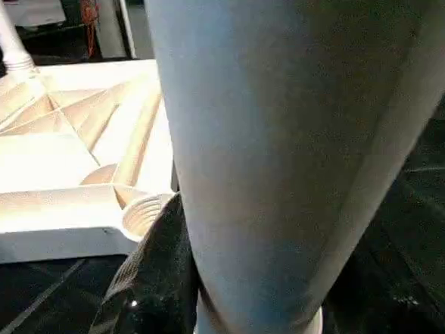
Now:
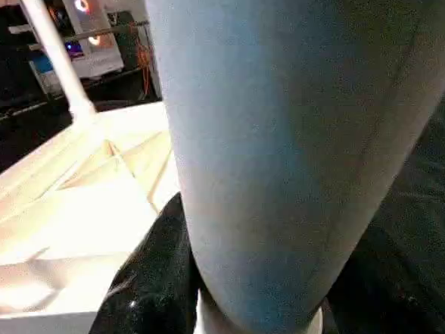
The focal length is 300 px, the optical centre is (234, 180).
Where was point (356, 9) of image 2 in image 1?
on the gripper
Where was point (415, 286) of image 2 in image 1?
on the gripper
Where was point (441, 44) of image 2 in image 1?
on the gripper
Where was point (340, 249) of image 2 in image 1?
on the gripper
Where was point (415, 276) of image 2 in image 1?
on the gripper
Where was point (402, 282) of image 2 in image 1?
on the gripper
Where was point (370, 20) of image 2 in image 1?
on the gripper
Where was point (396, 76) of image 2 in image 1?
on the gripper
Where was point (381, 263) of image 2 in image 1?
on the gripper
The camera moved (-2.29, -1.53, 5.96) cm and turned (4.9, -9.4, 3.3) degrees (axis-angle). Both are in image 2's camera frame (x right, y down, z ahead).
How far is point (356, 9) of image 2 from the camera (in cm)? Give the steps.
In image 1: it moves with the camera, so can't triangulate
Depth: about 3.4 cm
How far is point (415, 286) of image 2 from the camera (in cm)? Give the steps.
In image 1: it moves with the camera, so can't triangulate
Depth: about 6.5 cm
